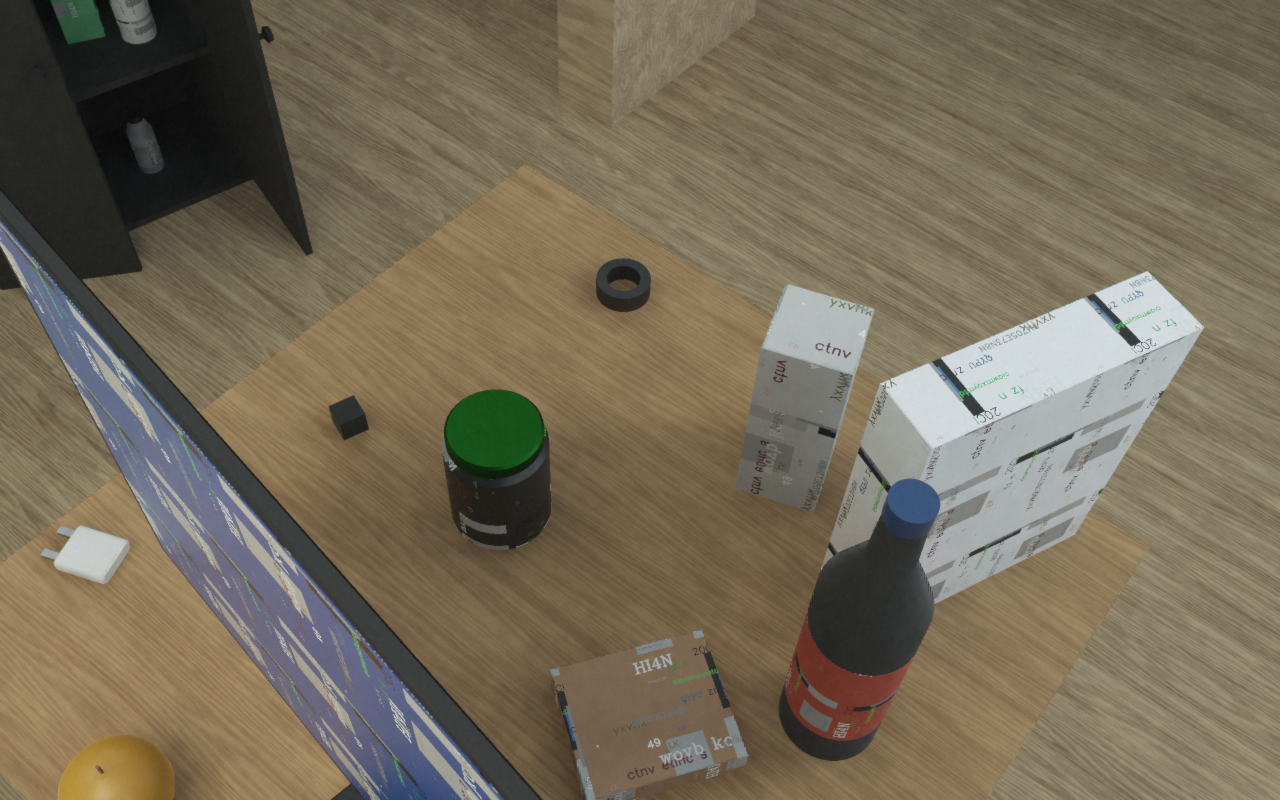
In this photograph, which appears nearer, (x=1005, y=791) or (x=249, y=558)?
(x=249, y=558)

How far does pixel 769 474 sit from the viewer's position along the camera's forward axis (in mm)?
1023

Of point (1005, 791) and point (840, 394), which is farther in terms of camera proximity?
point (1005, 791)

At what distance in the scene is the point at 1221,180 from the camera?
2.642 m

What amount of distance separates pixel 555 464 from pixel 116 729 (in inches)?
15.58

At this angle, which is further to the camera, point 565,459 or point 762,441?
point 565,459

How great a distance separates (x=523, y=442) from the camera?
932 mm

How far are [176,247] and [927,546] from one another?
1.928 meters

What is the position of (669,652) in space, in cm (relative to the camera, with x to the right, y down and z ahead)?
(2.2, 19.1, 93.5)

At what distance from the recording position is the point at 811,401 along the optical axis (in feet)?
3.055

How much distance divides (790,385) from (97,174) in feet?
5.501

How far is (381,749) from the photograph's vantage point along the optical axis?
0.580 meters

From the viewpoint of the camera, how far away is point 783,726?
3.044 feet

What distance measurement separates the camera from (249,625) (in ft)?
2.348

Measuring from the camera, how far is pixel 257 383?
1.104 meters

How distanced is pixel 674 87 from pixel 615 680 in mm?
2049

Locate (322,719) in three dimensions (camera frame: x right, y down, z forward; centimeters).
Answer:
(-17.9, 18.0, 69.8)
